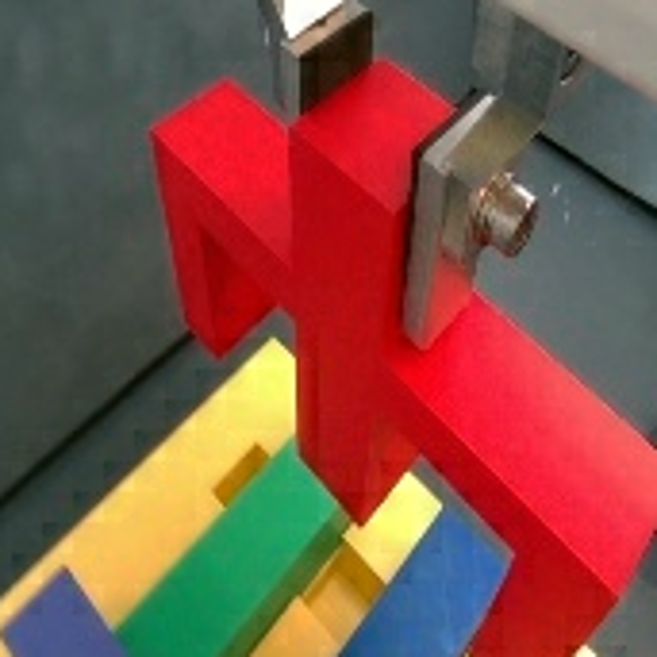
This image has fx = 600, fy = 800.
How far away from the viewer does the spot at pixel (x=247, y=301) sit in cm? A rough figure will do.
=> 23 cm
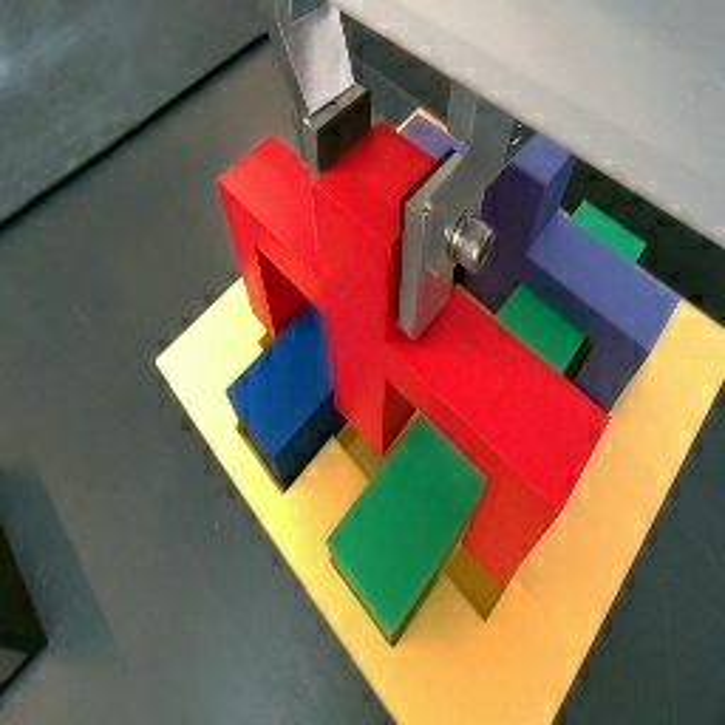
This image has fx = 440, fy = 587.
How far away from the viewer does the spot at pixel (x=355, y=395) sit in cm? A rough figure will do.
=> 19 cm
